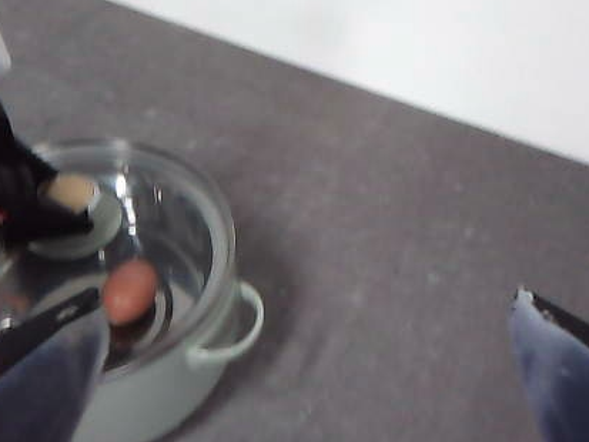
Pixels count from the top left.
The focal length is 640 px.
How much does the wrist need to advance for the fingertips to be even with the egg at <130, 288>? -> 12.8 in
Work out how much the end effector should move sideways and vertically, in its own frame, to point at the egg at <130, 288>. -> Left: 5.5 in / down: 7.5 in
